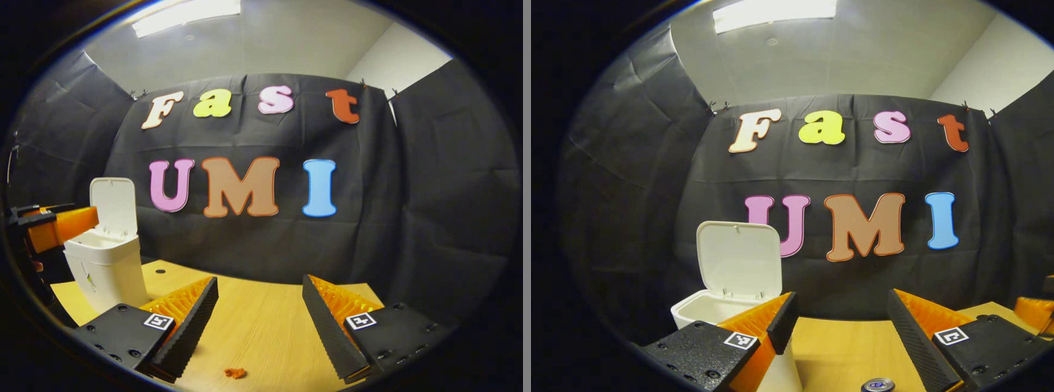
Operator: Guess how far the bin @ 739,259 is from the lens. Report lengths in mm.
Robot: 385
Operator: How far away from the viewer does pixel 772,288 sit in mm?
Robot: 378
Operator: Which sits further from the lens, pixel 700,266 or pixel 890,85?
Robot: pixel 890,85
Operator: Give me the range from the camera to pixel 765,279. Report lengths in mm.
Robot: 381
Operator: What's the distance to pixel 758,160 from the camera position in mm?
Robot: 916
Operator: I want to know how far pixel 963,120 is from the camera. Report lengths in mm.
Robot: 628
